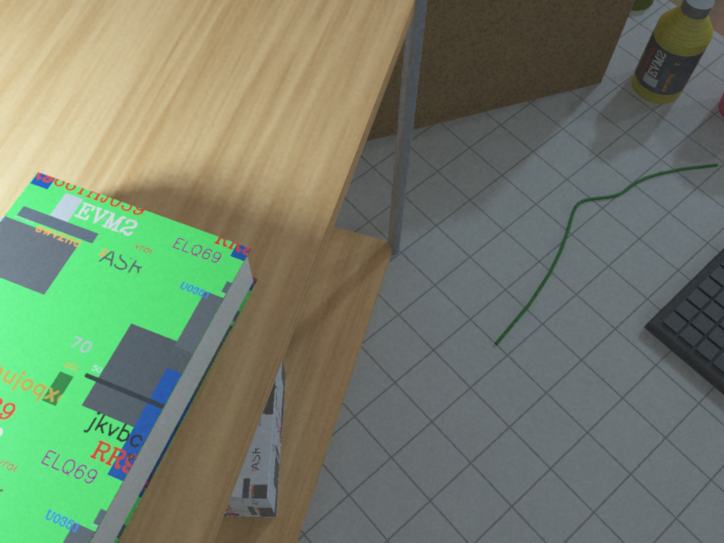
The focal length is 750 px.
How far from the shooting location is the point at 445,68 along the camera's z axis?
0.78 m

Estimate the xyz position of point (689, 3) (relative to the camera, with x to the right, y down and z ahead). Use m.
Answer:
(0.337, -0.277, 0.774)

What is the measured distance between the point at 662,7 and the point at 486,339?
52.8 cm

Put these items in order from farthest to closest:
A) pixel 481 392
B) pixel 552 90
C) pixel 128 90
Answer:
pixel 552 90
pixel 481 392
pixel 128 90

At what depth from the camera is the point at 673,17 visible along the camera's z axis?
796 millimetres

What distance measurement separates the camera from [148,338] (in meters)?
0.33

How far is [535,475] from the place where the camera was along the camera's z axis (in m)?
0.66

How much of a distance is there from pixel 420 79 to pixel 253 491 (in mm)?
447

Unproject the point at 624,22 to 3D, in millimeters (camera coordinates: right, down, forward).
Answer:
(282, -268, 806)

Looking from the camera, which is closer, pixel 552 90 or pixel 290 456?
pixel 290 456

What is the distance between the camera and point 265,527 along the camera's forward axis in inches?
24.59

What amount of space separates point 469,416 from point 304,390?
0.15 meters

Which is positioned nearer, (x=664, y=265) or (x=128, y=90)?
(x=128, y=90)

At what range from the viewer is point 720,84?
35.00 inches

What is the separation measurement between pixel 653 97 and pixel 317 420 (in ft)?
1.77

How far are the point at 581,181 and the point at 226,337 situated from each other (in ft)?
1.85

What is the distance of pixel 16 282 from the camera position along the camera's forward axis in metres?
0.34

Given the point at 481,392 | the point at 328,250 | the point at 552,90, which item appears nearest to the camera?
the point at 481,392

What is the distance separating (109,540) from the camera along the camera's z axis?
1.022 ft

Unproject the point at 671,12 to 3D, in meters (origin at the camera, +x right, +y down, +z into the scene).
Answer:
(0.331, -0.278, 0.803)

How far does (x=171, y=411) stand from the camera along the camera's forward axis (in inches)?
12.95

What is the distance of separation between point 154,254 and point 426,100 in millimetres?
522

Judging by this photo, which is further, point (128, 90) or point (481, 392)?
point (481, 392)
